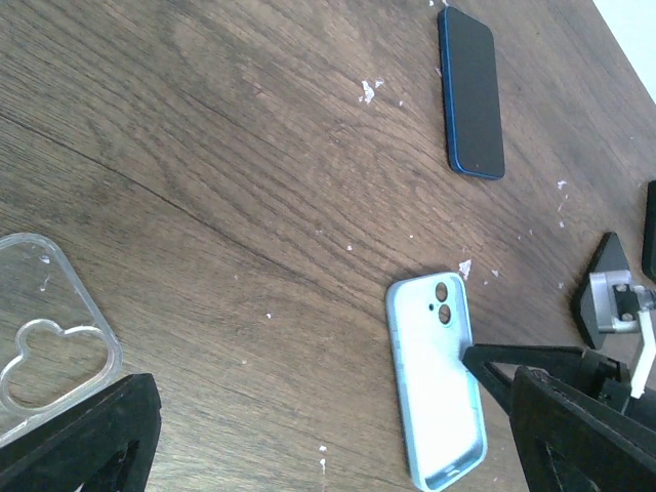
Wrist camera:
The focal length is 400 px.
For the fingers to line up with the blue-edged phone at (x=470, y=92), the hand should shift 4.7 inches right.
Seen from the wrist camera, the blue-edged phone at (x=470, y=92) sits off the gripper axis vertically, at 1.9 inches up.
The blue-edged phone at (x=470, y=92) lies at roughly 13.7 inches from the camera.
